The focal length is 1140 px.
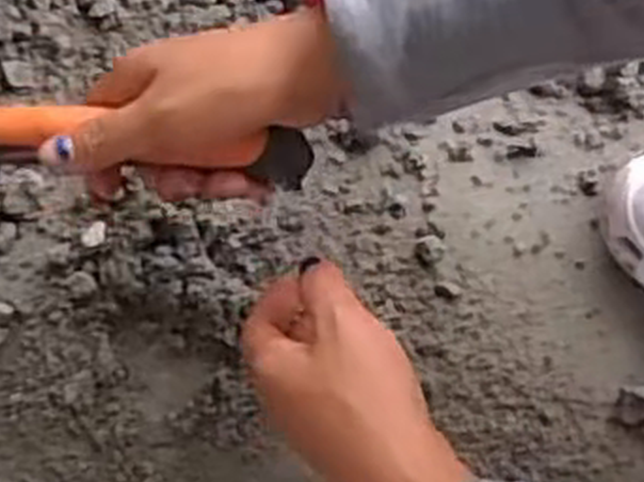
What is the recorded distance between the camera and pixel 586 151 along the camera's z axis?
0.60m

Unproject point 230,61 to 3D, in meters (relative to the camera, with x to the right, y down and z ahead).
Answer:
(-0.036, -0.072, 0.450)

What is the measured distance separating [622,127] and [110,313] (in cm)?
28.6

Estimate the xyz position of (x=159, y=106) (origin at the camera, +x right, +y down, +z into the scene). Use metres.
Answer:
(-0.065, -0.053, 0.448)

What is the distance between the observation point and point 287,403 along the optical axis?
1.442 ft

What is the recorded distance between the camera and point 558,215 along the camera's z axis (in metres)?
0.59

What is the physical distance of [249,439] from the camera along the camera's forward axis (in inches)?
21.94

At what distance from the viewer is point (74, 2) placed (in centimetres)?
61.0

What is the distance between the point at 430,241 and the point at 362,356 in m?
0.17

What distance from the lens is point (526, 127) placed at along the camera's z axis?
23.76 inches

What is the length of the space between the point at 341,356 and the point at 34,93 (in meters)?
0.27

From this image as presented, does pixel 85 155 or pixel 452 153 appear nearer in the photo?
pixel 85 155

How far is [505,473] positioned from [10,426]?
24.0cm

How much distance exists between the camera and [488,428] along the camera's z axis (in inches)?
21.91

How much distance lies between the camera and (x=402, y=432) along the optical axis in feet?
1.32

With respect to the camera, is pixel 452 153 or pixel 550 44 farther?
pixel 452 153

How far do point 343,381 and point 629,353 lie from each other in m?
0.21

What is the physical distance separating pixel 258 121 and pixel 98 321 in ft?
0.54

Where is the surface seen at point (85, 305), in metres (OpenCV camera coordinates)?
(-0.118, 0.032, 0.567)

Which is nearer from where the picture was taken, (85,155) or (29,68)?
(85,155)

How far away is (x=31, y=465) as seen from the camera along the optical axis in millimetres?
548
